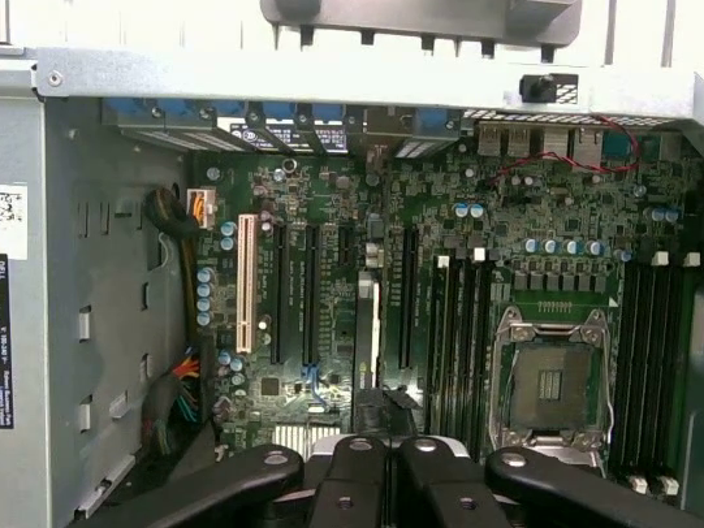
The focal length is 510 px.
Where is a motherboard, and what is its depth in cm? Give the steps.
Position in the image: (460, 278)
Edge pixels: (197, 280), (678, 301)
Span in the image = sqrt((678 - 197)**2 + (301 - 280)**2) = 481 px
Real span ~ 30.7 cm
Distance from the camera = focal length * real span / span in the image = 510 * 30.7 / 481 = 32.6 cm
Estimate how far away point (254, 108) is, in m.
0.211
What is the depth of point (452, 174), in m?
0.324
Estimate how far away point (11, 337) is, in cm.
18.2
